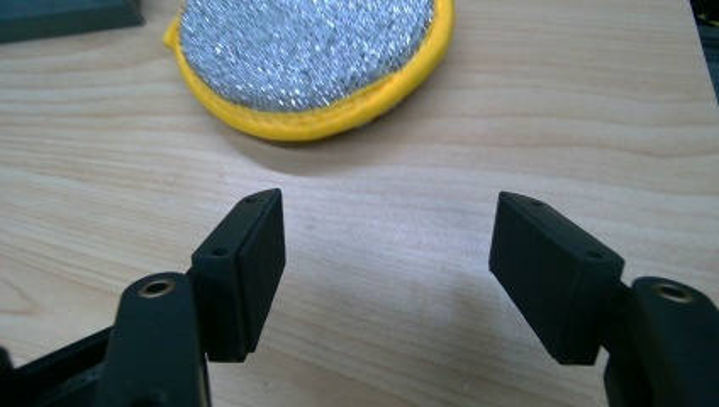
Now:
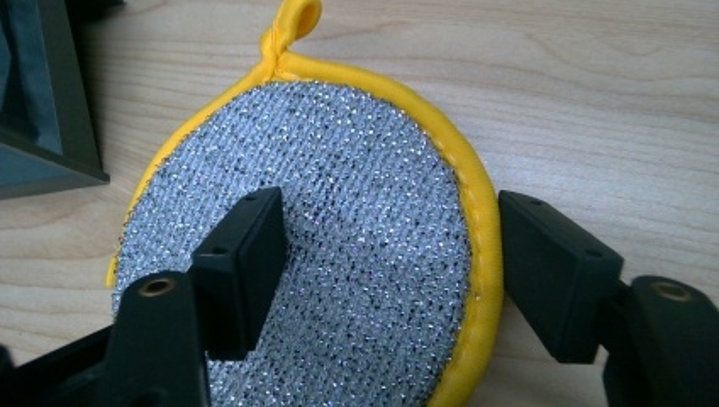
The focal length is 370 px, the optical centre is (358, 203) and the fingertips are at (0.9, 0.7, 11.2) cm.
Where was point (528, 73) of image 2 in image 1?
out of view
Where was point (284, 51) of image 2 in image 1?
out of view
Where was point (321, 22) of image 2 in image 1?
out of view
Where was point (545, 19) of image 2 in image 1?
out of view
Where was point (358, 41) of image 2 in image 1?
out of view
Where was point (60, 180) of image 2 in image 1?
[107, 12]
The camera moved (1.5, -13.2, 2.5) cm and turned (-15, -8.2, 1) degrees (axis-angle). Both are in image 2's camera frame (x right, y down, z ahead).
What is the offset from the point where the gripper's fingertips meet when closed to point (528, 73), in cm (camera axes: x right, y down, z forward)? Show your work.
In image 1: out of view, so can't triangulate
Depth by eye ≈ 12.6 cm
Right of the camera = (x − centre x) × depth / focal length = (528 − 358) × 12.6 / 370 = 5.8 cm
Down from the camera = (y − centre y) × depth / focal length = (73 − 203) × 12.6 / 370 = -4.4 cm
From the fingertips = (right, down, depth) − fingertips = (5.8, -4.4, 12.6) − (0.9, 0.7, 11.2) = (4.9, -5.1, 1.4) cm
Between the fingers? no
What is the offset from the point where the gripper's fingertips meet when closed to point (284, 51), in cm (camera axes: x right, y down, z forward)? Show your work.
In image 1: out of view, so can't triangulate
Depth by eye ≈ 11.0 cm
Right of the camera = (x − centre x) × depth / focal length = (284 − 358) × 11.0 / 370 = -2.2 cm
Down from the camera = (y − centre y) × depth / focal length = (51 − 203) × 11.0 / 370 = -4.5 cm
From the fingertips = (right, down, depth) − fingertips = (-2.2, -4.5, 11.0) − (0.9, 0.7, 11.2) = (-3.1, -5.2, -0.2) cm
Between the fingers? no
